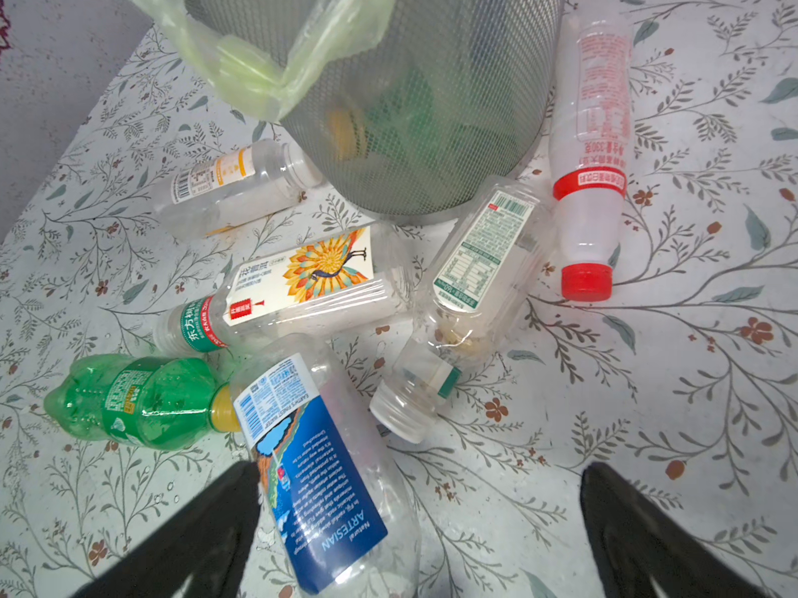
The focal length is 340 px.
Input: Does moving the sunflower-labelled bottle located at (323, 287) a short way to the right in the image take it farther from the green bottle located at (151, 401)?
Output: yes
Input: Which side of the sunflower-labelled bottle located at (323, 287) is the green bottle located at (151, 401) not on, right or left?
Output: right
